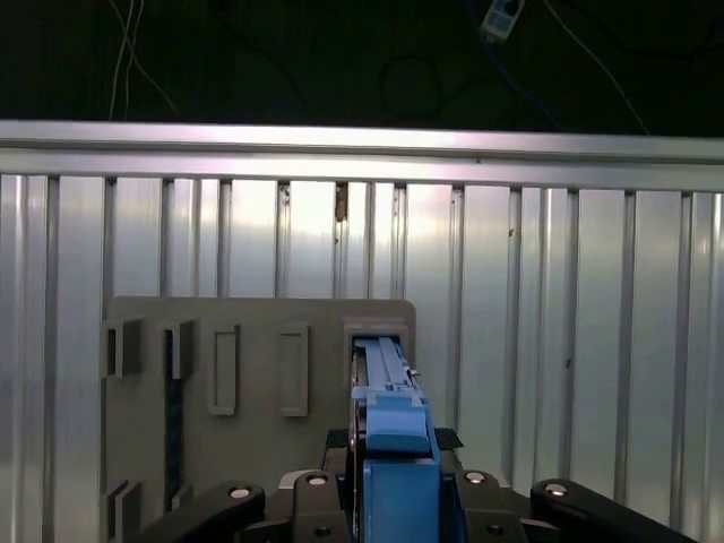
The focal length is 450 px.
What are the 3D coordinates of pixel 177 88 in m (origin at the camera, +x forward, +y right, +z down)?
(1.112, -0.455, -0.468)

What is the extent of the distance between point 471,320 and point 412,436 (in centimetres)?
18.9

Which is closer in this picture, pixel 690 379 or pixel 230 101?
pixel 690 379

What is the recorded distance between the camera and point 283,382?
0.964 ft

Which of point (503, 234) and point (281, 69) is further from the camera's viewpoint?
point (281, 69)

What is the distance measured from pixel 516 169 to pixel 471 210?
0.139ft

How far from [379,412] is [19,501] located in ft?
1.039

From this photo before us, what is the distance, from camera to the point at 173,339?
0.909 feet

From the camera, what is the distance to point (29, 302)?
1.005 ft

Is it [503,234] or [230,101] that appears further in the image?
[230,101]

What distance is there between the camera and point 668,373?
306 millimetres

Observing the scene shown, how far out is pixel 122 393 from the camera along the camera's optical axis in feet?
0.984

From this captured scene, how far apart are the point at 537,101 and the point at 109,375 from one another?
3.716ft

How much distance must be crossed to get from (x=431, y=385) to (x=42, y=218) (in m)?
0.291

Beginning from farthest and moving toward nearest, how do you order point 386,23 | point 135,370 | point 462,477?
point 386,23 > point 135,370 > point 462,477

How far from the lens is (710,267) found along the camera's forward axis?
30.6cm

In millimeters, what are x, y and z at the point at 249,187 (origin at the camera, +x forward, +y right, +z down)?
(307, -75, -61)

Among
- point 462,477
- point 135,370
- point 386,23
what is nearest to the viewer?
point 462,477

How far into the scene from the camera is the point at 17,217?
12.05 inches

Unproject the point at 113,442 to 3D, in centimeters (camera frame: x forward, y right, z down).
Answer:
(30.1, -16.6, 11.3)

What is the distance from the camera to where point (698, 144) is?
0.302 m

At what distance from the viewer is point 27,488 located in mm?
307

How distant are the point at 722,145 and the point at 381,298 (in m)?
0.254
